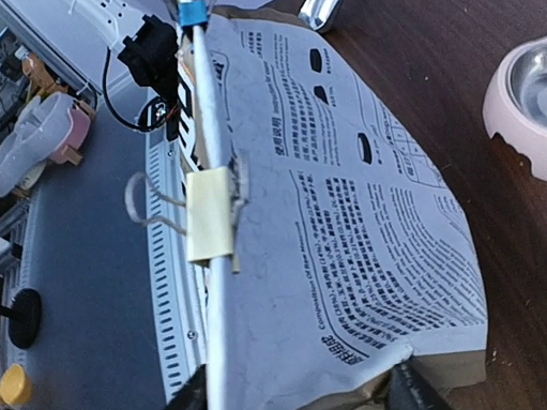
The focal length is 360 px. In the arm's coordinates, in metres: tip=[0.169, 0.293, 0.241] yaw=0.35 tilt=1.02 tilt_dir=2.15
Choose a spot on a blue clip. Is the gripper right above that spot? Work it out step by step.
Blue clip: pixel (193, 12)
Where the gripper would land: (305, 381)
Error right in the image ≈ -0.033 m
Error up in the image ≈ 0.137 m
Image right, in the arm's axes = (cos(yaw), sin(yaw)) = (cos(0.35), sin(0.35)) = (0.939, 0.343)
Image up, in the arm's axes = (-sin(yaw), cos(yaw)) = (-0.343, 0.939)
Move = error right · image right + error up · image up = -0.033 · (0.939, 0.343) + 0.137 · (-0.343, 0.939) = (-0.078, 0.117) m
Target = tip + move = (0.169, 0.293) + (-0.078, 0.117) = (0.091, 0.410) m
Distance to move = √((-0.078)² + 0.117²) = 0.141 m
Lined up (within 0.02 m)? 0.141 ≥ 0.02, so no
